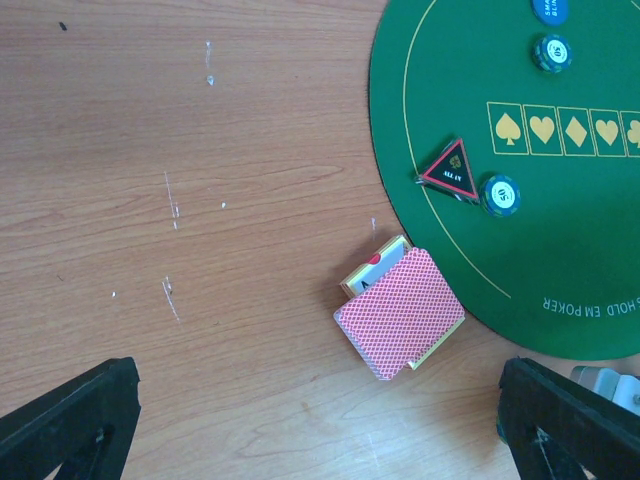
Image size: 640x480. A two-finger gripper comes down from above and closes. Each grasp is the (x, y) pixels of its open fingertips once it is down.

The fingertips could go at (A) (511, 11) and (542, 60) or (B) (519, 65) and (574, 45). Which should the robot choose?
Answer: B

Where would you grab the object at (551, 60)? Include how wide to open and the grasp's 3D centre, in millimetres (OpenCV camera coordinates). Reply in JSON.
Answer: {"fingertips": [[532, 34], [564, 81]], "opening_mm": 62, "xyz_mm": [254, -201, 422]}

